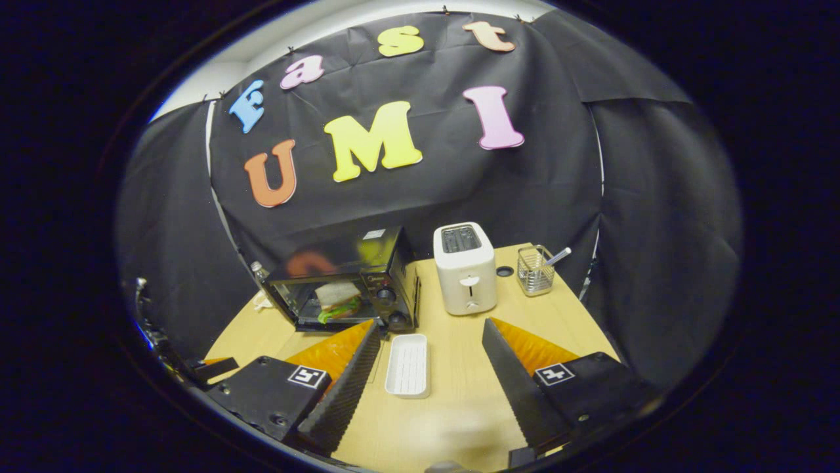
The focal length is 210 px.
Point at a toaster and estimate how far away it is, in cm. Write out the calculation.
Position in the image: (465, 267)
Edge pixels: (438, 274), (495, 263)
Span in the image = √((495 − 438)² + (274 − 263)²) = 58 px
Physical span ≈ 11.1 cm
Distance = focal length × physical span / span in the image = 210 × 11.1 / 58 = 40.2 cm
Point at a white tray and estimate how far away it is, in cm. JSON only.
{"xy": [407, 365], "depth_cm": 30.8}
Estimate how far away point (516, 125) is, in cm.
59.3
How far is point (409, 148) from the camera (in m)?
0.673
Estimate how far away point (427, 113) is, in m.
0.619
